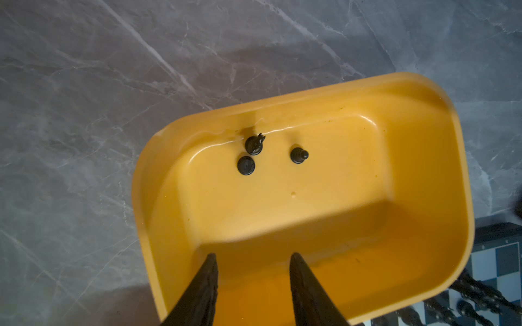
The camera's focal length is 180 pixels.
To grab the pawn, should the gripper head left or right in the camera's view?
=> right
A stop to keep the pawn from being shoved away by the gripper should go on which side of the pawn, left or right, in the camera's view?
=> right
